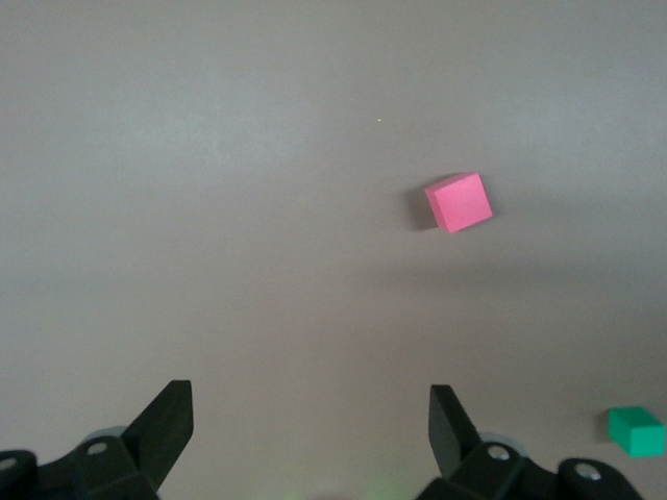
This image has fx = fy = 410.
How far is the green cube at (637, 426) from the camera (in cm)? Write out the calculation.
Real span: about 7.2 cm
Endpoints: (637, 406), (637, 456)
Apparent span = 456 - 406 = 50 px
Distance = focal length * real span / apparent span = 410 * 7.2 / 50 = 59.0 cm
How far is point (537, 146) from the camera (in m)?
0.55
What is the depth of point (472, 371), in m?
0.62
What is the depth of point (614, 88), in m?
0.53
